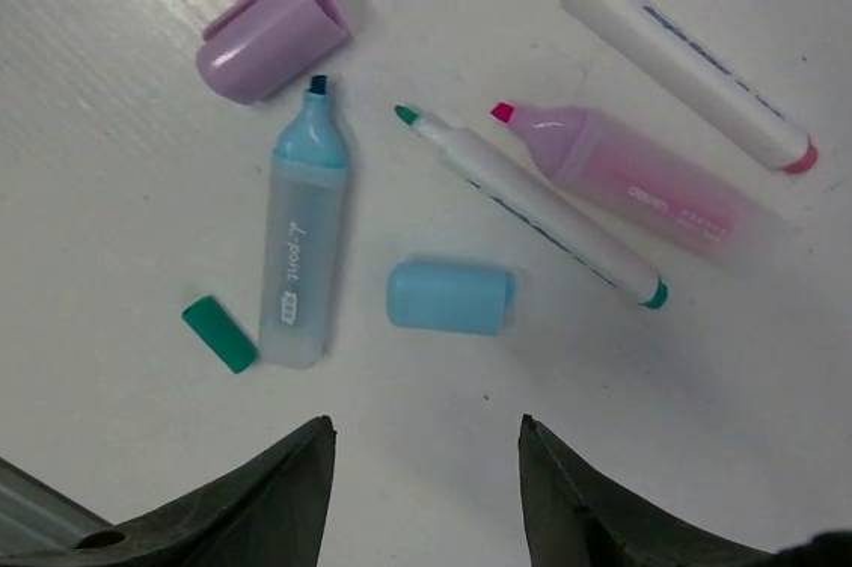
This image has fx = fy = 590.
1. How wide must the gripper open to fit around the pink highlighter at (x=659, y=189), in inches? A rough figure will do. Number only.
1
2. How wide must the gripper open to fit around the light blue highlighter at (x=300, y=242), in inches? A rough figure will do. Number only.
1
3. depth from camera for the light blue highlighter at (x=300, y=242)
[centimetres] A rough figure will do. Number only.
20
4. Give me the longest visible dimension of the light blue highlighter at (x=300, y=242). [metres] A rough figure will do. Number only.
0.10
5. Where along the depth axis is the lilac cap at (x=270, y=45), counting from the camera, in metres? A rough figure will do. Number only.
0.16
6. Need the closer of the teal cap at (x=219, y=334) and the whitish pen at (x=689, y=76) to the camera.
whitish pen
